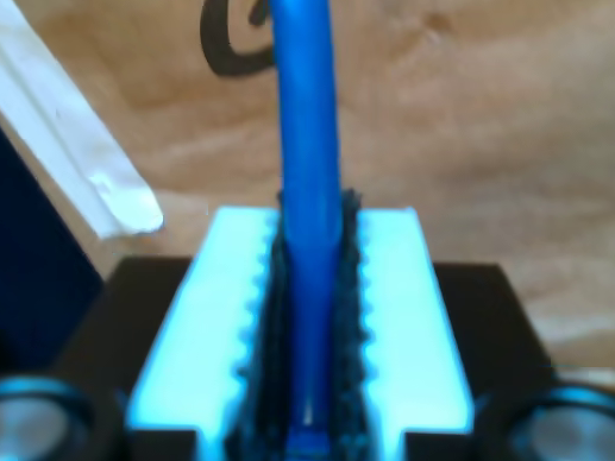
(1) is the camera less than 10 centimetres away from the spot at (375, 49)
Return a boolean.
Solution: False
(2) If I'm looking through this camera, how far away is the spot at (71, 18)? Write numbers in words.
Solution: Thirty-six centimetres
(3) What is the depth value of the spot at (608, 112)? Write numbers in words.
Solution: Thirty-seven centimetres
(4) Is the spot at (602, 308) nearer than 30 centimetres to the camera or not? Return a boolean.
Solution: False
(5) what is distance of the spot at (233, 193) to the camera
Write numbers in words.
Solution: Forty-two centimetres
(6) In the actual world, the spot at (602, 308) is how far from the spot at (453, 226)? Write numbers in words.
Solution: Twelve centimetres
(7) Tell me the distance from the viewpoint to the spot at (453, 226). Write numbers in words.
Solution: Forty-two centimetres
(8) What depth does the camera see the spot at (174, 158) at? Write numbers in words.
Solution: Forty-one centimetres
